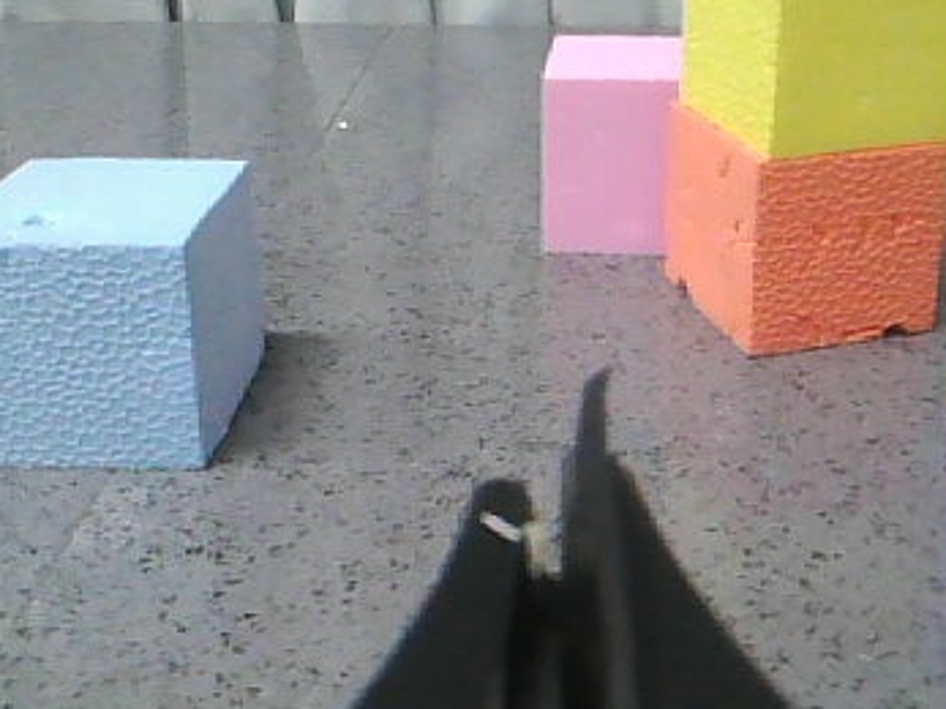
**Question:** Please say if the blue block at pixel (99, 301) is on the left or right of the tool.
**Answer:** Left.

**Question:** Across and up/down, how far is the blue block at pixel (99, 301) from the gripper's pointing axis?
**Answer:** 105 mm to the left, 59 mm down.

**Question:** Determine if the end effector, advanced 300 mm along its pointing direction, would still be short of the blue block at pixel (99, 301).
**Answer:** No.

